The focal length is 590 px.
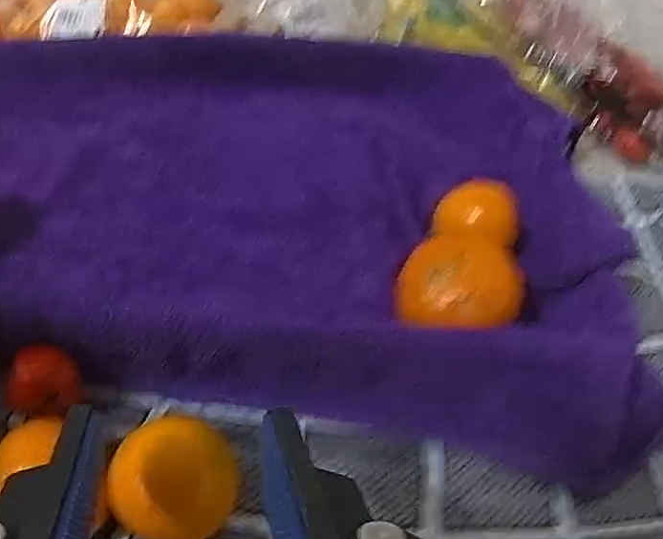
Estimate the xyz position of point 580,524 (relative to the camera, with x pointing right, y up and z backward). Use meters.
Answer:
(0.079, -0.074, -0.155)

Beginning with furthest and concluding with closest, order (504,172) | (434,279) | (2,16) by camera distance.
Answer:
(2,16)
(504,172)
(434,279)

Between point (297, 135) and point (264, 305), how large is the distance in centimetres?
11.5

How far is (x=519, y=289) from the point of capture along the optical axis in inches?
7.29

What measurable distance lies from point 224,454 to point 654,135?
310 mm

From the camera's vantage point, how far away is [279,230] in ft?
0.78

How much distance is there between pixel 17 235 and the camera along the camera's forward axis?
0.22m

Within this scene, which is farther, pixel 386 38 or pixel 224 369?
pixel 386 38

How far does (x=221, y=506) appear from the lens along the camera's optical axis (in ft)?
0.45

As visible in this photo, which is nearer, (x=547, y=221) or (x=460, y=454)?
(x=460, y=454)

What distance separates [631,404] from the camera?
18.4 cm

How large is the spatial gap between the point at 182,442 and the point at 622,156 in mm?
299

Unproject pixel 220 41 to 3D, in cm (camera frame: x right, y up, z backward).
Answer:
(-5.6, 12.5, -30.3)

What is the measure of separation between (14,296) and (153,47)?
7.73 inches

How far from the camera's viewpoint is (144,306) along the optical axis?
158 millimetres

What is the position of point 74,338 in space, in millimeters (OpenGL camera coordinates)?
(-74, -21, -159)

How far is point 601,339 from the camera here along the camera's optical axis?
0.17 m

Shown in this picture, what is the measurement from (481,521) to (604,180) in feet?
0.68

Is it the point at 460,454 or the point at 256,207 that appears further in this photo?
the point at 256,207

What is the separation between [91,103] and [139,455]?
231 mm

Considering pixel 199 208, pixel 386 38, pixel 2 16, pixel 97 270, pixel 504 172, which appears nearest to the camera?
pixel 97 270

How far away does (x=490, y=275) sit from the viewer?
182mm

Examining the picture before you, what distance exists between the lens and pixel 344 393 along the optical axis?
168 millimetres
